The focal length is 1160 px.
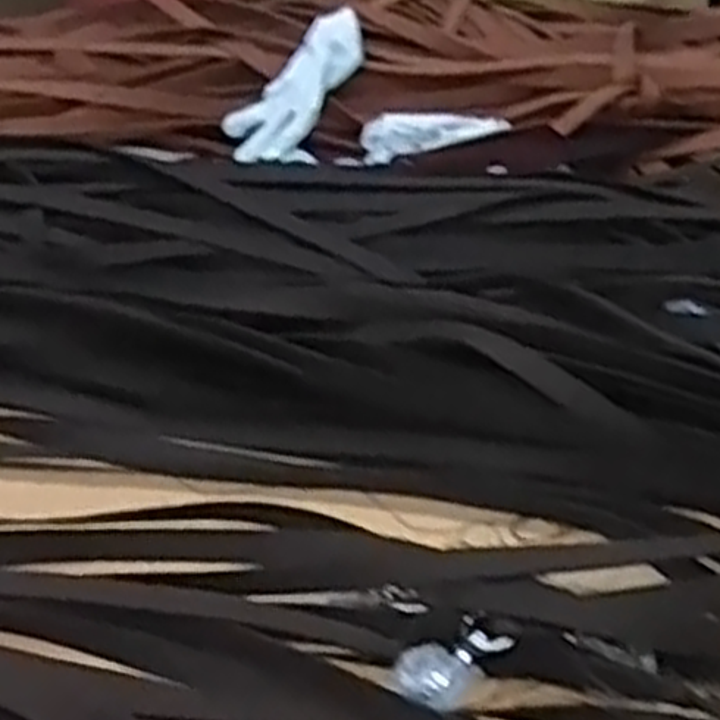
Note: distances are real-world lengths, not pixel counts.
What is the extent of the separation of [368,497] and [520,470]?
78mm

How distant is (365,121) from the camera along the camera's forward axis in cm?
90.1

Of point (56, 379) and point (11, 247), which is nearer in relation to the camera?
point (56, 379)

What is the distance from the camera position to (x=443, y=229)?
73.2 cm

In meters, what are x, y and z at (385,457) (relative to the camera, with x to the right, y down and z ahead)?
(0.013, 0.051, 0.603)

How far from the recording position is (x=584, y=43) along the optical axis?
3.011 feet

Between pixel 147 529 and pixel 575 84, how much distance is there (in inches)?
19.48

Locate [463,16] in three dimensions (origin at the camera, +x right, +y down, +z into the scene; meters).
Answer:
(0.087, -0.289, 0.980)

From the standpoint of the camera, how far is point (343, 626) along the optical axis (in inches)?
19.90

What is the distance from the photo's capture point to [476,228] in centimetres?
72.6

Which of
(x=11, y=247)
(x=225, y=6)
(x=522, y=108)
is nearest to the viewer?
(x=11, y=247)

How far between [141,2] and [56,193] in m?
0.335

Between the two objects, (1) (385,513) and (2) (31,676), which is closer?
(2) (31,676)

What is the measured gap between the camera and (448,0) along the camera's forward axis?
3.269 ft

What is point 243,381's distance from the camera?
63.3cm

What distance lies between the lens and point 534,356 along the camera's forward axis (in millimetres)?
602

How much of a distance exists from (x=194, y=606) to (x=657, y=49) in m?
0.563

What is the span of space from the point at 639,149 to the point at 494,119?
0.112 m

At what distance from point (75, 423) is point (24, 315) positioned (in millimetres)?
80

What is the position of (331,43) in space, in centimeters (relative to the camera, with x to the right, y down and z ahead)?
(-2.3, -24.9, 91.2)

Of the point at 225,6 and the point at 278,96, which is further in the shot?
the point at 225,6

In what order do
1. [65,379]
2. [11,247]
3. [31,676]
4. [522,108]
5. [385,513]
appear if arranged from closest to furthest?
1. [31,676]
2. [385,513]
3. [65,379]
4. [11,247]
5. [522,108]

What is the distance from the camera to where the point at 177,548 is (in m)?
0.546
